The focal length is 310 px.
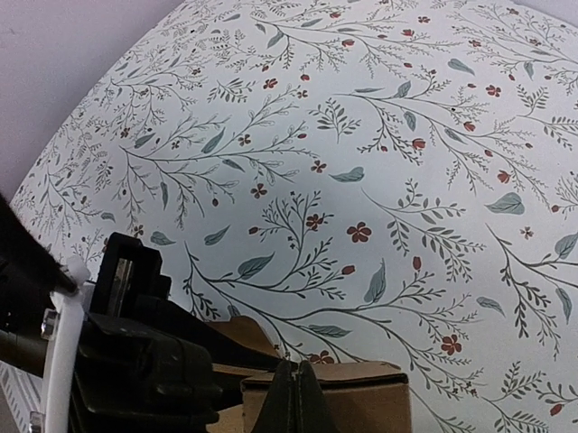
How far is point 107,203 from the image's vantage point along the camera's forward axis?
1.040 ft

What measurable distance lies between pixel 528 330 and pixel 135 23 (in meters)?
0.770

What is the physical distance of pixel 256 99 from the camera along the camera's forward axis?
0.313 m

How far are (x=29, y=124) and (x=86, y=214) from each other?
0.314 metres

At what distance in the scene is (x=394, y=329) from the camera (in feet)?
0.618

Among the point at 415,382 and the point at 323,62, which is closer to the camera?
the point at 415,382

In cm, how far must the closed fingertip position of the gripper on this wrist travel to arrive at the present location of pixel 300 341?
11.5

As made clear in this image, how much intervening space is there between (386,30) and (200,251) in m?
0.322

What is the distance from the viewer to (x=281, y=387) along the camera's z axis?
0.075 m

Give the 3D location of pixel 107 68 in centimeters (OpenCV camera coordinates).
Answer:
(-37.5, -30.0, 50.5)

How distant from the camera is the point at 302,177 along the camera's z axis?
257mm

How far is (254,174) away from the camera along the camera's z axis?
271 millimetres

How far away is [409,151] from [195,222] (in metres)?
0.195

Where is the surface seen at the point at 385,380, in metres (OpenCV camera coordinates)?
(0.034, 0.060, 0.096)

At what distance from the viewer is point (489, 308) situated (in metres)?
0.174

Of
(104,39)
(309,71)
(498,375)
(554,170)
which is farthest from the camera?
(104,39)

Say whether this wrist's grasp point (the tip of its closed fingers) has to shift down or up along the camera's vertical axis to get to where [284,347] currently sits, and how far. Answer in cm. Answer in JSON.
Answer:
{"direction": "down", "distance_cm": 4.1}

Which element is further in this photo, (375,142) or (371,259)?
(375,142)

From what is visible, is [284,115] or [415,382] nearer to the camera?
[415,382]

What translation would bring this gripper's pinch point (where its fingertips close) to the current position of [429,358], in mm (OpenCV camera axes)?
(90, 42, 80)

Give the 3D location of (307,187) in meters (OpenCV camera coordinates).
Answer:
(0.014, -0.022, 0.251)

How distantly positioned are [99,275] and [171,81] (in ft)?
1.177

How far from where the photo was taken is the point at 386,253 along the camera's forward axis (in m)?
0.211

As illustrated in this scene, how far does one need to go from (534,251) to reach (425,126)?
13.8cm

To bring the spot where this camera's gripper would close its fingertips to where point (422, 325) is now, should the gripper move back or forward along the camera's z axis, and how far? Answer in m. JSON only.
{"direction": "forward", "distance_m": 0.091}

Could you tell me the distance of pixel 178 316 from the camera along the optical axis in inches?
4.61

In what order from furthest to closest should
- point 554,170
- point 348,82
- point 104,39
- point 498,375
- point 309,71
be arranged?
point 104,39, point 309,71, point 348,82, point 554,170, point 498,375
